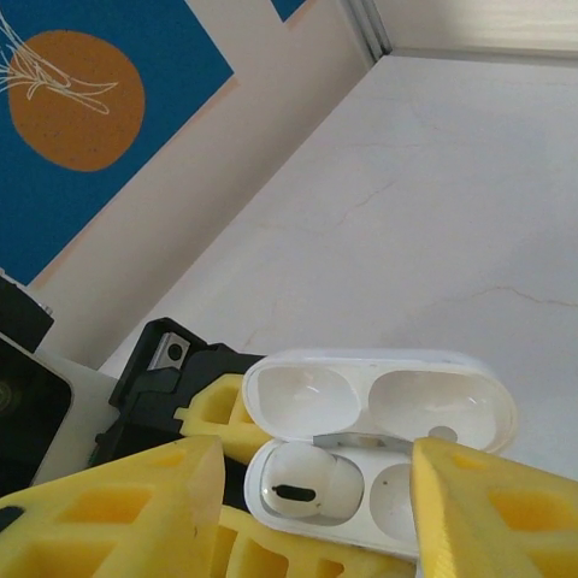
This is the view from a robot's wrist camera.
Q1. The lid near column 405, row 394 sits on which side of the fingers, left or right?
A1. The answer is right.

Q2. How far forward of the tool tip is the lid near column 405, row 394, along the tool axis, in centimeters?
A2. Approx. 0.8 cm.

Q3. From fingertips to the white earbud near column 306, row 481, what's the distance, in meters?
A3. The gap is 0.007 m.

